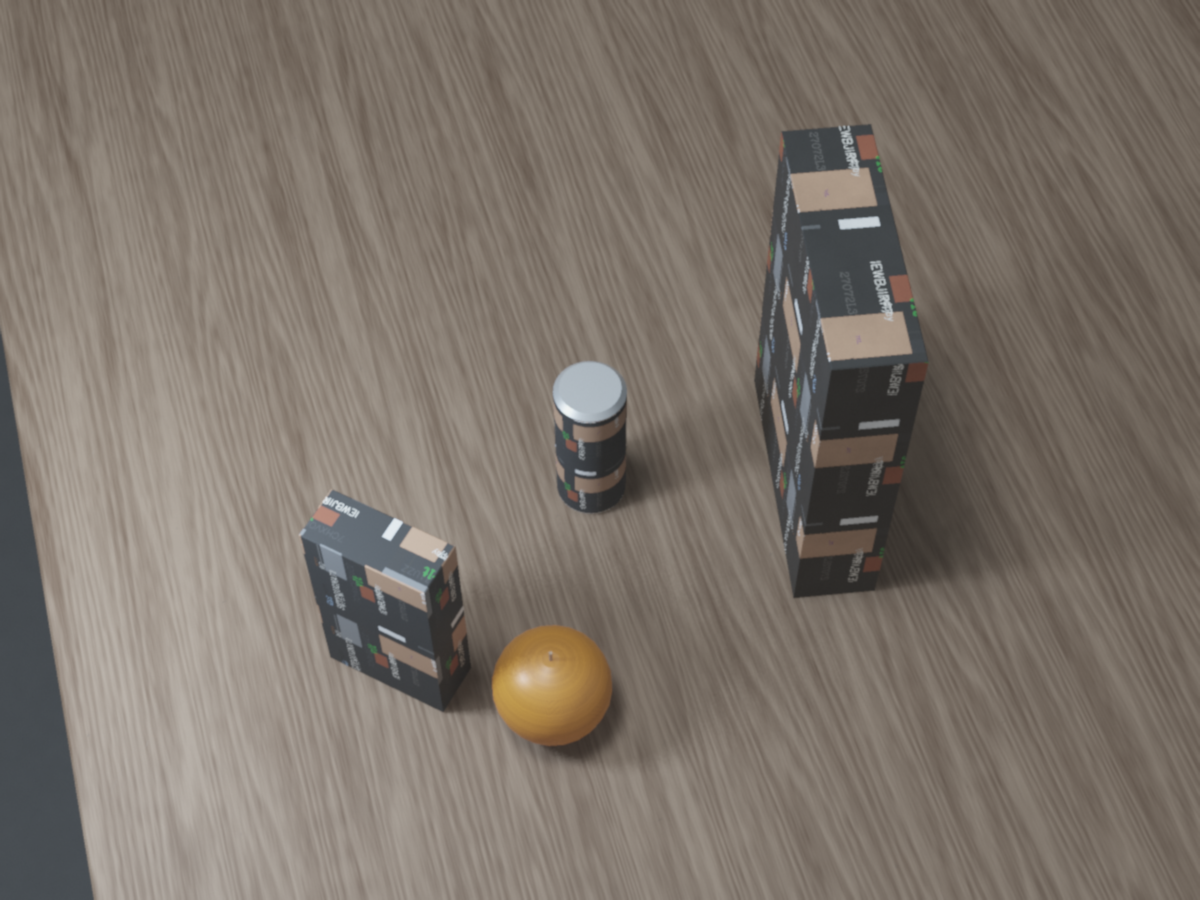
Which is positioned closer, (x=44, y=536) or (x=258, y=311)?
(x=44, y=536)

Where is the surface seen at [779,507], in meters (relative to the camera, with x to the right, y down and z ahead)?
(0.137, 0.044, 1.482)

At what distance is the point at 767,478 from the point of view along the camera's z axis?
1511 millimetres

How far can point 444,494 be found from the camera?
1.504 meters

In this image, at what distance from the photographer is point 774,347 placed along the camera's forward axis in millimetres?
1435

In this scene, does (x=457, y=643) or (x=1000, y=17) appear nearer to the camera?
(x=457, y=643)

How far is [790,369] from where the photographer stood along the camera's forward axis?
1.369 meters

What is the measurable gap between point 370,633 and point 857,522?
0.349 metres

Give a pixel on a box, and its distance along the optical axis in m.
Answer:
[836,359], 1.211 m

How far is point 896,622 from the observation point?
56.76 inches

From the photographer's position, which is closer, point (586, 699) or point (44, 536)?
point (586, 699)

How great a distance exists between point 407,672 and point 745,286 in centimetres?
45.7

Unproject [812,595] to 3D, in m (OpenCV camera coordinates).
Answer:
(0.158, 0.108, 1.452)

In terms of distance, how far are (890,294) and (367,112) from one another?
0.652 m

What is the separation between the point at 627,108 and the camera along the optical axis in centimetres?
172.4

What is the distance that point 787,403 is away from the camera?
1396 millimetres

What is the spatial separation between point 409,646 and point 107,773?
0.241m

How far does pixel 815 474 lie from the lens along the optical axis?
1.309 metres
